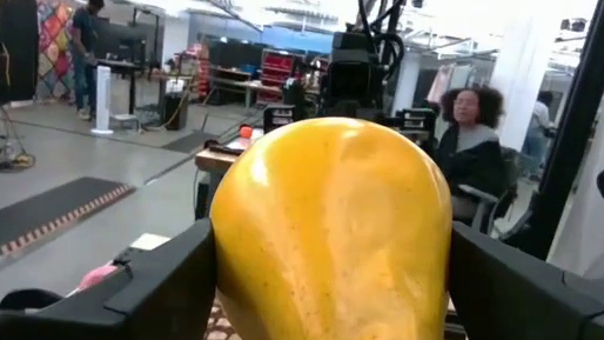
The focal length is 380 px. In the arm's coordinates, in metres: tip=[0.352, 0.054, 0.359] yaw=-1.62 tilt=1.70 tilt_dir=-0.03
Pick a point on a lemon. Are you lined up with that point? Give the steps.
Lemon: pixel (329, 247)
Going straight down, the gripper lands at: (338, 240)
Offset right in the image ≈ -0.005 m
Offset up in the image ≈ -0.024 m
Image right, in the arm's axes = (cos(yaw), sin(yaw)) = (cos(-1.62), sin(-1.62)) = (-0.049, -0.999)
Image up, in the arm's axes = (-sin(yaw), cos(yaw)) = (0.999, -0.049)
Move = offset right · image right + offset up · image up = -0.005 · (-0.049, -0.999) + (-0.024) · (0.999, -0.049) = (-0.024, 0.006) m
New position = tip + move = (0.352, 0.054) + (-0.024, 0.006) = (0.328, 0.060) m
Distance to move = √((-0.024)² + 0.006²) = 0.025 m
Lined up (within 0.02 m)? 0.025 ≥ 0.02, so no
